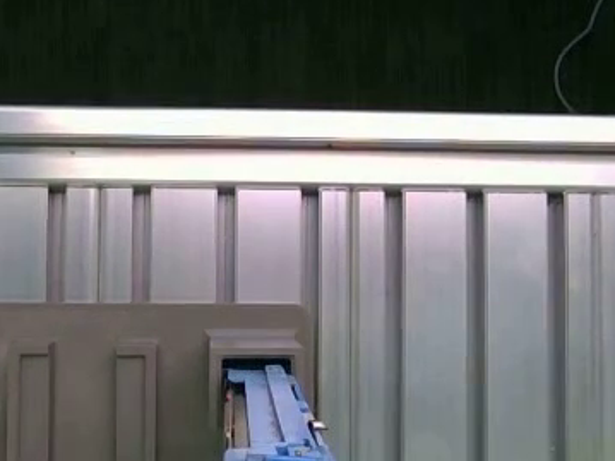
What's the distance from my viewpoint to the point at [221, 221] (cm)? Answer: 31.7 cm
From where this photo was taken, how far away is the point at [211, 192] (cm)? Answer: 31.6 cm
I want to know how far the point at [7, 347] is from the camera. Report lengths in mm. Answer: 288 mm
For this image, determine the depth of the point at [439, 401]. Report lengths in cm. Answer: 32.8 cm
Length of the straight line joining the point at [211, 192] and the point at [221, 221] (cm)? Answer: 1.5 cm
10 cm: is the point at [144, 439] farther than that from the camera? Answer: yes
